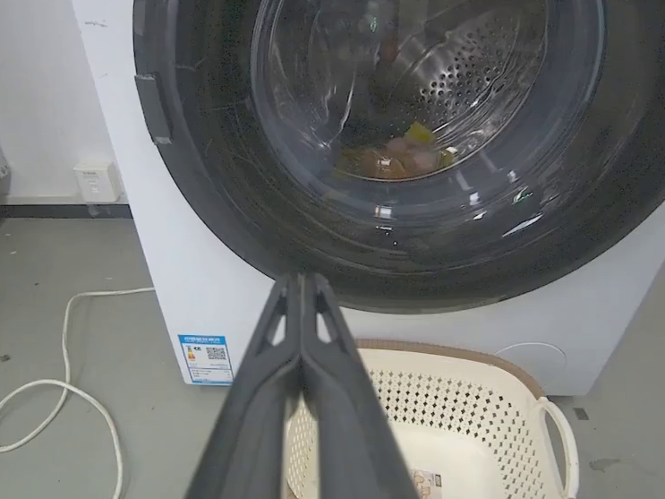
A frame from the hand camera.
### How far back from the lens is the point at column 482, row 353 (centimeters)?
56.5cm

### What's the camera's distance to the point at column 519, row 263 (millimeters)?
467mm

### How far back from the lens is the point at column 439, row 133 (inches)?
18.6in

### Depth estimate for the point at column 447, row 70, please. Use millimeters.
436mm

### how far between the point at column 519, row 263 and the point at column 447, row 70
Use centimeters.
20.9cm

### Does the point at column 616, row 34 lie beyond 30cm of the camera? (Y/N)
Y

